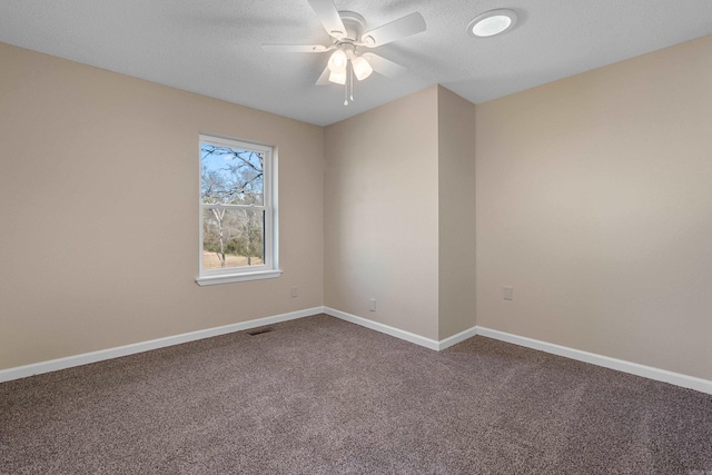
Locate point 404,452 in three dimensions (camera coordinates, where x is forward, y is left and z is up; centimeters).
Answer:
(163, -24, -107)

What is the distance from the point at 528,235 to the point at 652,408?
153cm

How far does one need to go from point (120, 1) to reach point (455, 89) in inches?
102

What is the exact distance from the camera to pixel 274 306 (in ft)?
12.6

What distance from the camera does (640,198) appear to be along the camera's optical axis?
2451mm

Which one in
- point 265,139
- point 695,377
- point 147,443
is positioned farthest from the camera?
point 265,139

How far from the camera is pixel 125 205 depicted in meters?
2.83

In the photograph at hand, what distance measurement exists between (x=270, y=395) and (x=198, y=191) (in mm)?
2128

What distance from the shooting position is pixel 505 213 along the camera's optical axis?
10.6ft

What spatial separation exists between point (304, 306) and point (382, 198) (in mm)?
1712

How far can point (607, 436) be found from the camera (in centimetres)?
173

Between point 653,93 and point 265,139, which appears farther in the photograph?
point 265,139

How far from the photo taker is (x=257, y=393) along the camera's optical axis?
7.25 ft

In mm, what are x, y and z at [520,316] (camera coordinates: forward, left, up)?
(3133, -1582, -761)

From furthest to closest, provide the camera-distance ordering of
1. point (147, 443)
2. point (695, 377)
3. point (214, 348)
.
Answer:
1. point (214, 348)
2. point (695, 377)
3. point (147, 443)

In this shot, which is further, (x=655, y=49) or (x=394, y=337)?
(x=394, y=337)

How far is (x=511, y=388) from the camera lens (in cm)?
226

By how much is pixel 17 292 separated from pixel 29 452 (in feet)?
4.42

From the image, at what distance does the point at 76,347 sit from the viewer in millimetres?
2621

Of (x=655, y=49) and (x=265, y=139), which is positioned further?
(x=265, y=139)

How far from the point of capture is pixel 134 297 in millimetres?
2885

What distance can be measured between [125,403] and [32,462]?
531 mm

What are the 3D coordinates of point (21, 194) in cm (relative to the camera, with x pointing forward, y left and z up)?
(240, 247, 32)
